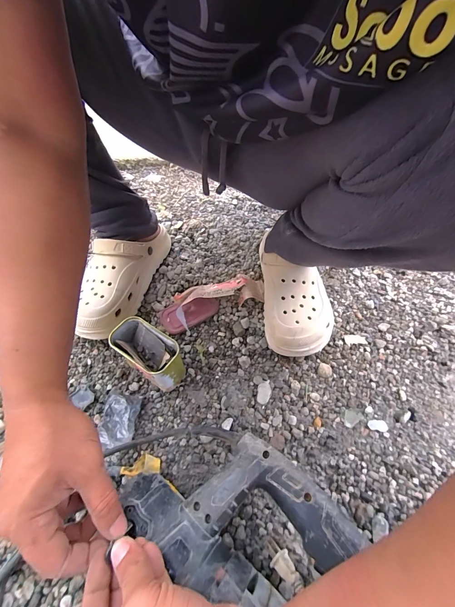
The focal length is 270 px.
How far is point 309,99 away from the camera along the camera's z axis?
0.153 meters

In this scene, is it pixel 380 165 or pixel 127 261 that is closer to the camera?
pixel 380 165

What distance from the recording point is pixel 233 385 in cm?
40.9

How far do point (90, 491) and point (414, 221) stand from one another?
0.308 meters

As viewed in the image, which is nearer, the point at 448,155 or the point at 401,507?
the point at 448,155

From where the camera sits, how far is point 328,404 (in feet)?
1.292

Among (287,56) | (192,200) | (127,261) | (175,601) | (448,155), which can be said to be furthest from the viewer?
(192,200)

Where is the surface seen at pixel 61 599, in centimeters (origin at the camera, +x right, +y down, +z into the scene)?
(-17.2, 30.9, 28.1)

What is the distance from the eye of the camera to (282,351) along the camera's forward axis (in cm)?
42.1

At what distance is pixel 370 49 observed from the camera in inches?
4.78

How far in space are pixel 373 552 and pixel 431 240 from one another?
0.607 feet

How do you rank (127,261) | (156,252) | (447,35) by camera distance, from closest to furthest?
(447,35), (127,261), (156,252)

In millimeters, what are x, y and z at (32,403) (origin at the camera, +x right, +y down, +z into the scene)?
(-157, 81, 217)

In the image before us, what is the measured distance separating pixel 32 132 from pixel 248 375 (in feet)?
1.244

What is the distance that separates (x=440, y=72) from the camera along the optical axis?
4.87 inches

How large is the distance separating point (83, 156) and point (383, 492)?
51.3 centimetres

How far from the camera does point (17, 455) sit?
20.5cm

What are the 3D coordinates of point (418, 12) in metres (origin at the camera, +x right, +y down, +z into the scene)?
(0.075, -0.114, 0.106)

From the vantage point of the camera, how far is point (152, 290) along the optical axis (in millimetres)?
518

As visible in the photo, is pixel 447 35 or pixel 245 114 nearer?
pixel 447 35

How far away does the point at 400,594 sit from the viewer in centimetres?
12.5

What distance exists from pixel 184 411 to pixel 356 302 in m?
0.365

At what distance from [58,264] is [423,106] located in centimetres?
28.2
